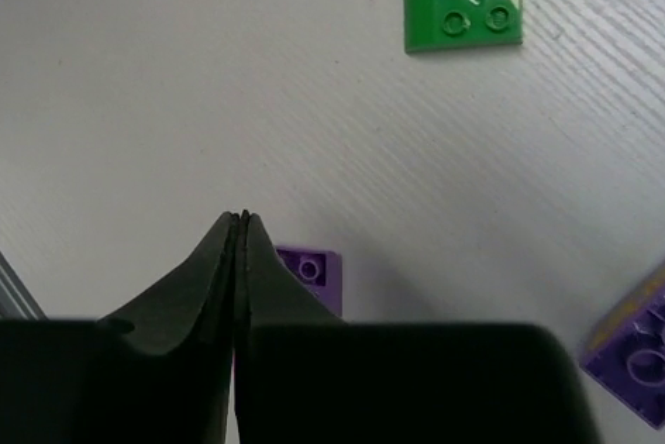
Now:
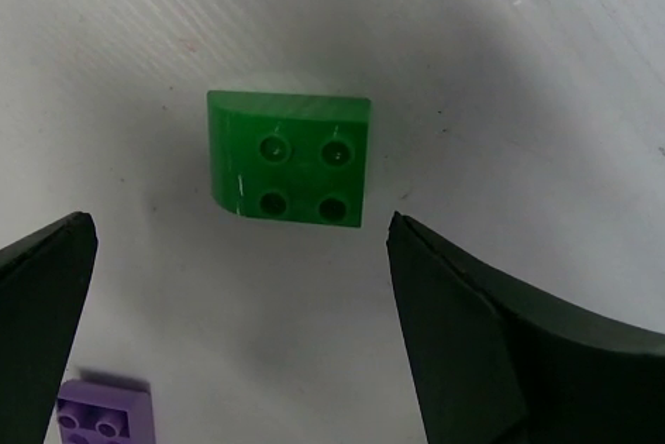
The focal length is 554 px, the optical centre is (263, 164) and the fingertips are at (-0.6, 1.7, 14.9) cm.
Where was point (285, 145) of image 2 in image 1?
out of view
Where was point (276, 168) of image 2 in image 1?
out of view
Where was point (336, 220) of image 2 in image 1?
[501, 30]
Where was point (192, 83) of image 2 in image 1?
out of view
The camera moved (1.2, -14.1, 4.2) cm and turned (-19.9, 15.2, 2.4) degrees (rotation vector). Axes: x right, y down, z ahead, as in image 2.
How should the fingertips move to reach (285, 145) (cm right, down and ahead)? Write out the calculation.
Match in image 1: out of view, so can't triangulate
Depth ~ 14.4 cm
Right of the camera = (x - centre x) * depth / focal length = (285 - 263) * 14.4 / 554 = 0.6 cm
Down from the camera = (y - centre y) * depth / focal length = (145 - 164) * 14.4 / 554 = -0.5 cm
From the fingertips = (right, down, depth) - fingertips = (0.6, -0.5, 14.4) - (-0.6, 1.7, 14.9) = (1.2, -2.2, -0.5) cm
Between the fingers? maybe
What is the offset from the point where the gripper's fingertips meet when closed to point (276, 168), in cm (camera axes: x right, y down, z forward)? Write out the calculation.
Match in image 1: out of view, so can't triangulate
Depth ~ 14.9 cm
Right of the camera = (x - centre x) * depth / focal length = (276 - 263) * 14.9 / 554 = 0.3 cm
Down from the camera = (y - centre y) * depth / focal length = (168 - 164) * 14.9 / 554 = 0.1 cm
From the fingertips = (right, down, depth) - fingertips = (0.3, 0.1, 14.9) - (-0.6, 1.7, 14.9) = (0.9, -1.6, 0.0) cm
Between the fingers? maybe
